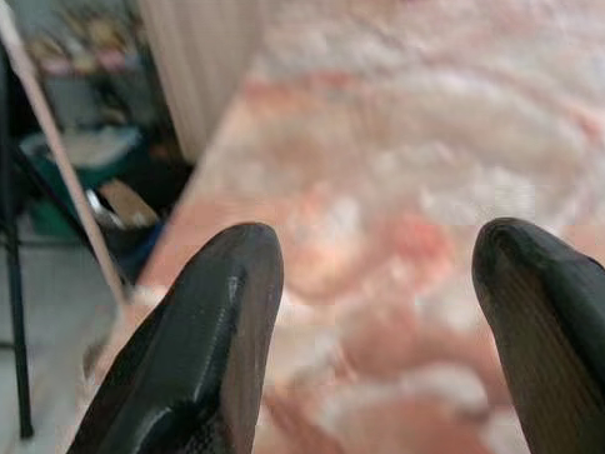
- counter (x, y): <460, 155>
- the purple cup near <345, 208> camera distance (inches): Not in the image
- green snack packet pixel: Not in frame
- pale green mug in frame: No
